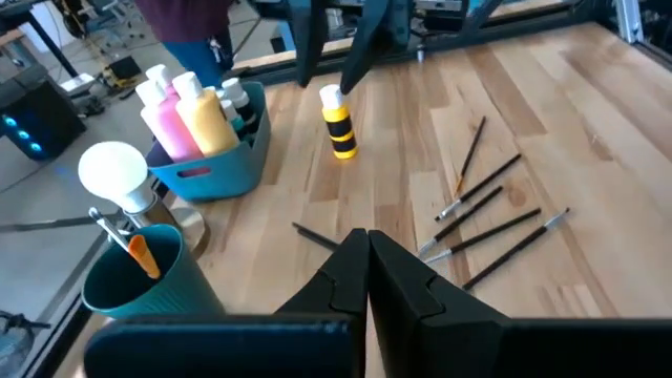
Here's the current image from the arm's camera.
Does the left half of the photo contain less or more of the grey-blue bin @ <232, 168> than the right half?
more
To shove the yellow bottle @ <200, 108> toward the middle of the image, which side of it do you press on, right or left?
left
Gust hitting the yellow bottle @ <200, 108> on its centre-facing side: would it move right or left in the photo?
left
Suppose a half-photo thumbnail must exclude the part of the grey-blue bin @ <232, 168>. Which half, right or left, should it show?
right
